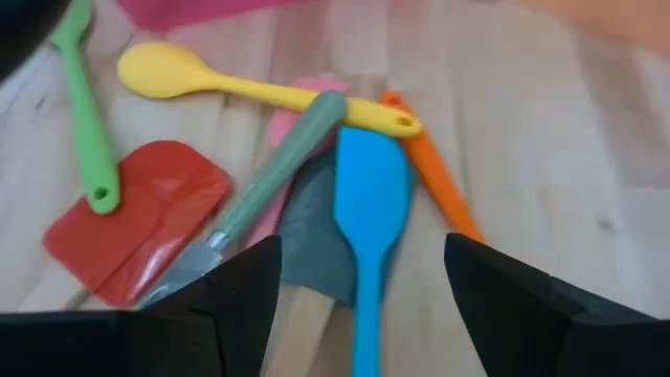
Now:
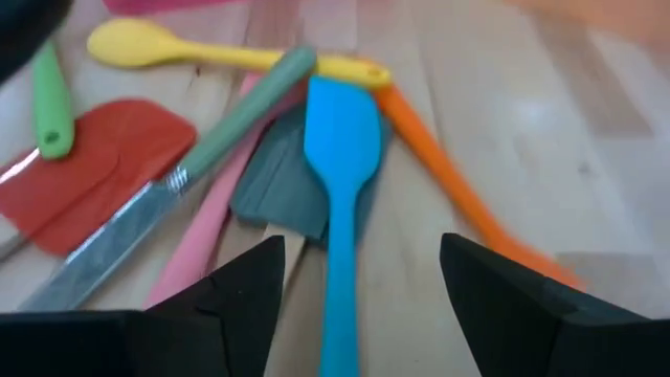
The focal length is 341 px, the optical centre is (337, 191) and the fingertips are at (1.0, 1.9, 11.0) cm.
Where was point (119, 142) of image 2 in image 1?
[160, 192]
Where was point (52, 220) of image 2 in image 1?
[110, 275]
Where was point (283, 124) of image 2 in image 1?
[313, 166]
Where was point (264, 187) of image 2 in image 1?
[297, 248]
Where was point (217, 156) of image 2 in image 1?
[253, 217]
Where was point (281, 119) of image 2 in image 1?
[311, 162]
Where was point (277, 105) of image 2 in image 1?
[308, 156]
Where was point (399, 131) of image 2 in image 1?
[425, 182]
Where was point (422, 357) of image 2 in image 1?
out of view
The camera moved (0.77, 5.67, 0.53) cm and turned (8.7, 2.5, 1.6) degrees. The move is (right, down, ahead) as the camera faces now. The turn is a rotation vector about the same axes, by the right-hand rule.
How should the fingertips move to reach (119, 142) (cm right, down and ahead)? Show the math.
Match in image 1: (160, 192)
Lens distortion: small
With the camera's turn undone = (160, 192) rotated by (-8.7, -2.5, -1.6) degrees = (139, 250)
Shift in y = 250 − 142 = 108 px
Pixels from centre = 250 − 191 = 59 px
Depth = (focal length × move down − pixels from centre × move ahead) ÷ shift = (341 × 5.67 − 59 × 0.53) ÷ 108 = (1933.47 − 31.27) ÷ 108 = 1902.2 ÷ 108 = 17.6 cm
Right of the camera ≈ -11.4 cm
Down from the camera ≈ -2.6 cm
From the fingertips = (right, down, depth) − fingertips = (-11.4, -2.6, 17.6) − (1.0, 1.9, 11.0) = (-12.4, -4.5, 6.6) cm
Would closing now pinch that exact spot? no
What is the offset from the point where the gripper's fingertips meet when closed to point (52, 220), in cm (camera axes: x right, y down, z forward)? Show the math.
Match in image 1: (110, 275)
Lens distortion: small
With the camera's turn undone = (110, 275) rotated by (-8.7, -2.5, -1.6) degrees = (78, 344)
Shift in y = 344 − 220 = 124 px
Pixels from centre = 344 − 191 = 153 px
Depth = (focal length × move down − pixels from centre × move ahead) ÷ shift = (341 × 5.67 − 153 × 0.53) ÷ 124 = (1933.47 − 81.09) ÷ 124 = 1852.38 ÷ 124 = 14.9 cm
Right of the camera ≈ -12.6 cm
Down from the camera ≈ 1.3 cm
From the fingertips = (right, down, depth) − fingertips = (-12.6, 1.3, 14.9) − (1.0, 1.9, 11.0) = (-13.6, -0.6, 3.9) cm
Would closing now pinch that exact spot? no
